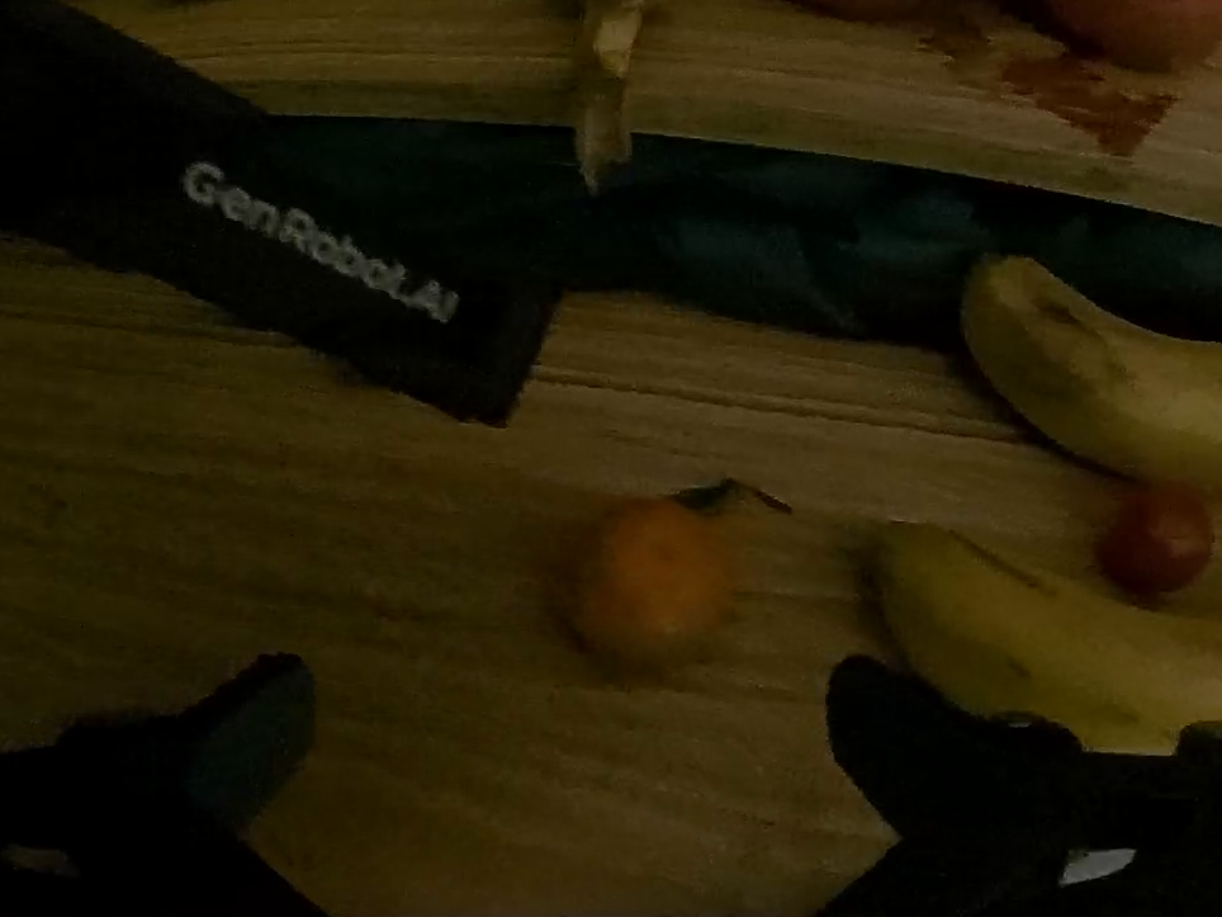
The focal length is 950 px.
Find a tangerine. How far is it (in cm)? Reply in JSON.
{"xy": [652, 585], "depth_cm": 17.6}
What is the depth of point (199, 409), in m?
0.237
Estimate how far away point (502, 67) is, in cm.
20.6
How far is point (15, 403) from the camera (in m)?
0.243
